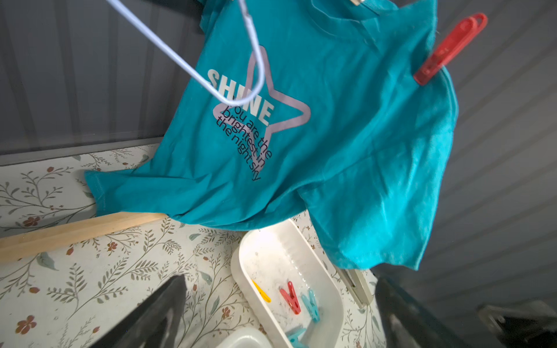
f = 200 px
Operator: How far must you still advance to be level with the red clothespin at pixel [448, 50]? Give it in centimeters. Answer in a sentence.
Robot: The axial distance from the jaws to the red clothespin at pixel [448, 50] is 13.1 centimeters.
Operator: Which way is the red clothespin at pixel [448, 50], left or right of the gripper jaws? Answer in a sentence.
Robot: The lateral correction needed for the red clothespin at pixel [448, 50] is to the right.
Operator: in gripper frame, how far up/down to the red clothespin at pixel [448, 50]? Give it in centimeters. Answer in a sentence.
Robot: The TCP, moving up or down in the gripper's own frame to center on the red clothespin at pixel [448, 50], needs to go 10.1 centimeters up.
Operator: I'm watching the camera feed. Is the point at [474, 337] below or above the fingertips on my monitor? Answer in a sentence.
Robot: In the image, the point at [474, 337] is below the fingertips.
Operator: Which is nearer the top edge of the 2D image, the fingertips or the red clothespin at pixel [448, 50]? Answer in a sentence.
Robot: The red clothespin at pixel [448, 50] is closer to the top edge than the fingertips.
